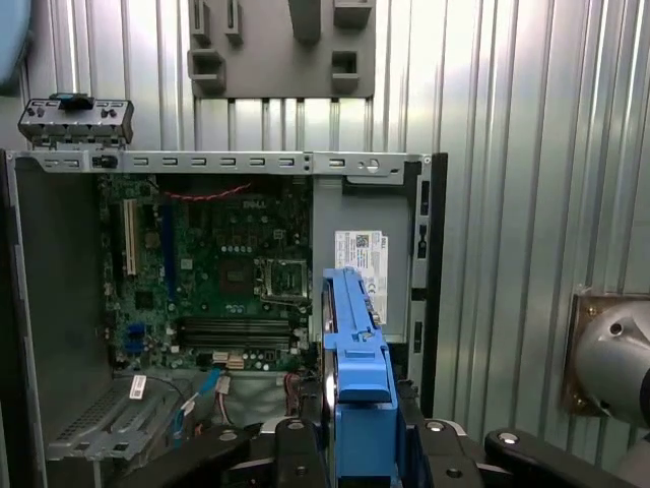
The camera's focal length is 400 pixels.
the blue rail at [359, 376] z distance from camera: 0.14 m
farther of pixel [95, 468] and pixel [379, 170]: Pixel [95, 468]
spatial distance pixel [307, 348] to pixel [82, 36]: 0.44 m
